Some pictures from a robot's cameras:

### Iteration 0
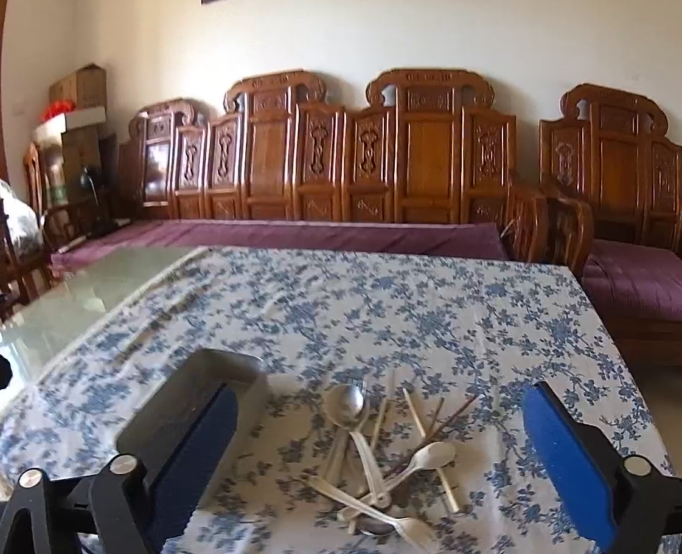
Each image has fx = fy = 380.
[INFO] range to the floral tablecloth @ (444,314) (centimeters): 64.7

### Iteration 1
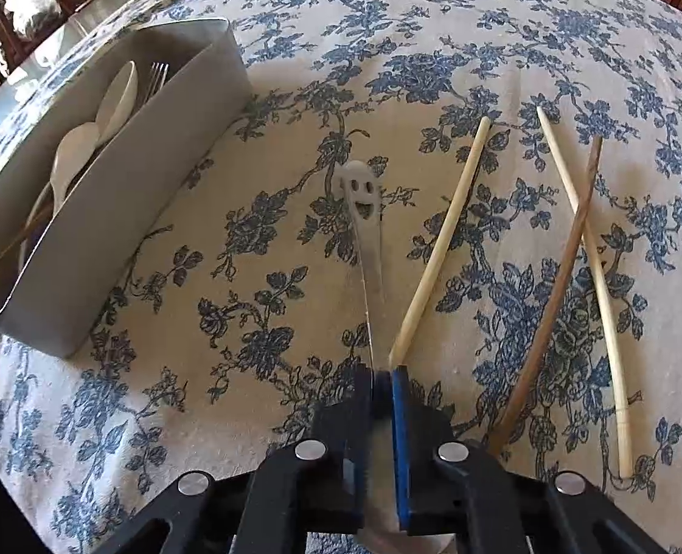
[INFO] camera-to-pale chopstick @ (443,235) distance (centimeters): 15.4
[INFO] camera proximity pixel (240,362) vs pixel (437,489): pixel (437,489)
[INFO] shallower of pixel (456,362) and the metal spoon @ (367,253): pixel (456,362)
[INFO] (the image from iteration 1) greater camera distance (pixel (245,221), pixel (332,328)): pixel (245,221)

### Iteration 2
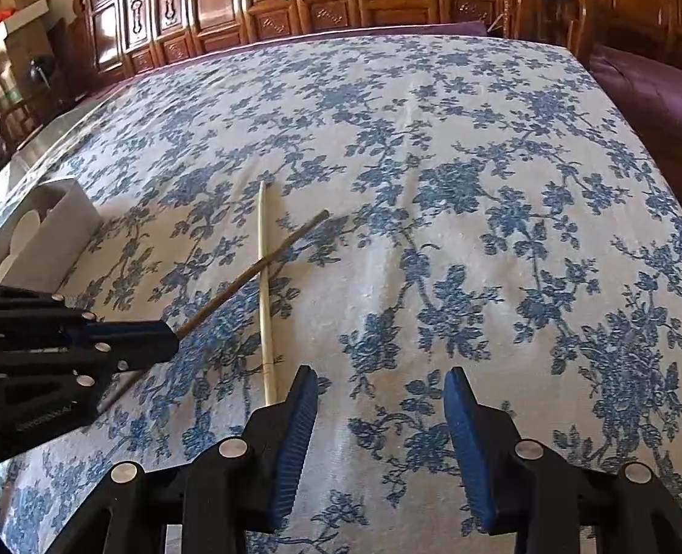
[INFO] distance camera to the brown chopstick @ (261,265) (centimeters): 23.5
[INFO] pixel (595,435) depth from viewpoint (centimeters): 13.1
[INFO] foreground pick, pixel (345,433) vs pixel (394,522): pixel (394,522)

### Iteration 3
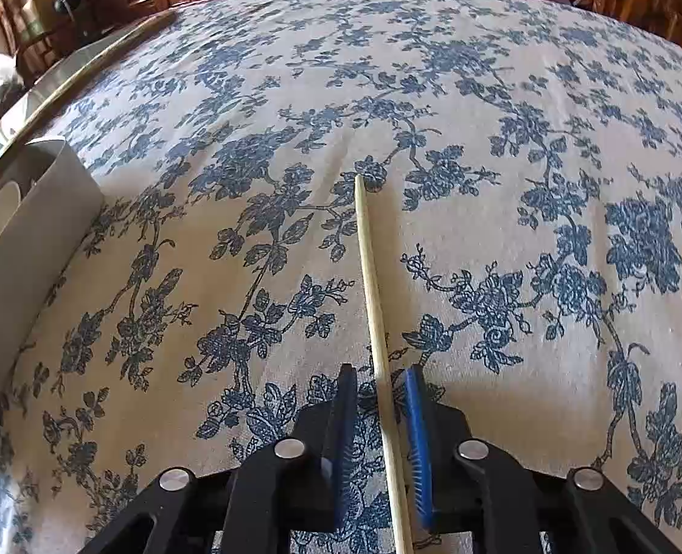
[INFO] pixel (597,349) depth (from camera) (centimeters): 12.0
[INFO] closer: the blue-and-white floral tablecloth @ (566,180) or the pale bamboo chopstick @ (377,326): pale bamboo chopstick

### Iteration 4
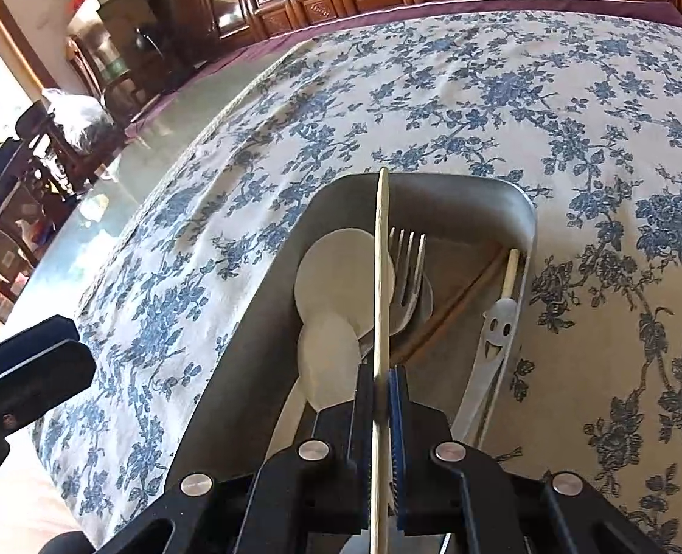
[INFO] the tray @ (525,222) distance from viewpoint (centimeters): 16.2
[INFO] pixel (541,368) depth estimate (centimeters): 16.0
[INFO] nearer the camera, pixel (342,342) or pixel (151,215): pixel (342,342)
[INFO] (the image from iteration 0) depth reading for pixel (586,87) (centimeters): 114.3
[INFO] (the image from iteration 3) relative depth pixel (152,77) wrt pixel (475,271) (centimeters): 19.8
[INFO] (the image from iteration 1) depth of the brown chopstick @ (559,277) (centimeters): 13.8
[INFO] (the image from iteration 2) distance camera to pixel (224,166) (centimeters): 33.3
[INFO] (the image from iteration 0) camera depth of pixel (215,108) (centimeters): 170.5
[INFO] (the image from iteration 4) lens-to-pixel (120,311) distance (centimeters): 33.5
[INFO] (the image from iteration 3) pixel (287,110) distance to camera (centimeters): 24.0
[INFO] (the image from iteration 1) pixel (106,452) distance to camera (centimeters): 13.3
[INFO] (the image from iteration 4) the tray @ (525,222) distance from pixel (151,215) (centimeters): 42.1
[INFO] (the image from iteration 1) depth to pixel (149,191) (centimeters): 17.2
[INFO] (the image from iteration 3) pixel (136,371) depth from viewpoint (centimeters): 14.7
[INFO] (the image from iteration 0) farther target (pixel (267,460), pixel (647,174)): pixel (647,174)
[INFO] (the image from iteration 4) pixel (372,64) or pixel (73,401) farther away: pixel (372,64)
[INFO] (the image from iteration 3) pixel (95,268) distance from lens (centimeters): 18.8
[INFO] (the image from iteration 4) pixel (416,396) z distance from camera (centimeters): 17.7
